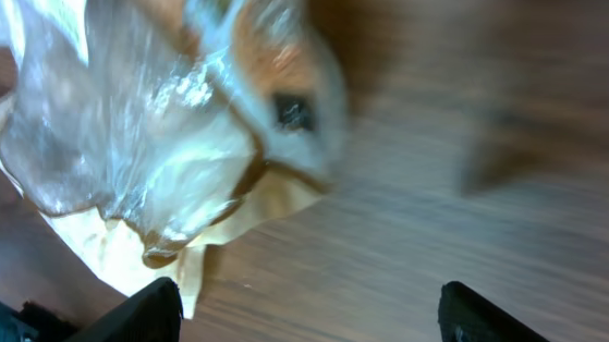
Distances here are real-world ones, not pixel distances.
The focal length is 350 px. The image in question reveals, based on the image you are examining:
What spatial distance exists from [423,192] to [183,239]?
87 mm

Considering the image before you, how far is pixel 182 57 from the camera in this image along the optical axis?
8.6 cm

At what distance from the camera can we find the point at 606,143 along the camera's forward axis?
8.3cm

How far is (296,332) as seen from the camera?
195mm

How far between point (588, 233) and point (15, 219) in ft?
1.22

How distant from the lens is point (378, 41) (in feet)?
0.31

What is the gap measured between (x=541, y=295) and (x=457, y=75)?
81mm

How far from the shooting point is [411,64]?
0.311 ft

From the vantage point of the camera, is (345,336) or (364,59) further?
(345,336)

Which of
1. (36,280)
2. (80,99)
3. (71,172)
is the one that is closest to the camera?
(80,99)

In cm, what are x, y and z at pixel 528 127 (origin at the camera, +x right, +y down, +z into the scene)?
(5.9, -1.1, 9.0)

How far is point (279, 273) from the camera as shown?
0.568 feet

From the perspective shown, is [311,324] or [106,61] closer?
[106,61]

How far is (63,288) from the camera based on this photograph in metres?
0.33

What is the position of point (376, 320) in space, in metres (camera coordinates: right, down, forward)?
(0.033, 0.068, 0.159)

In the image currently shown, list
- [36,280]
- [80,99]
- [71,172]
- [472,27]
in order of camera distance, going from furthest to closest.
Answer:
[36,280]
[71,172]
[80,99]
[472,27]

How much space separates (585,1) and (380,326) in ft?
0.46

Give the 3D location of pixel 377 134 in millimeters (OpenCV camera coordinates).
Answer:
(23, -12, 110)

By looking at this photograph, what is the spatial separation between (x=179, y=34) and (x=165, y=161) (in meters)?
0.04

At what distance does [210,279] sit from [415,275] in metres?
0.12

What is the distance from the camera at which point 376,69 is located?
0.327 ft

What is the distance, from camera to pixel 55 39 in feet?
0.35

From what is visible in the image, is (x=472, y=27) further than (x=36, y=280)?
No
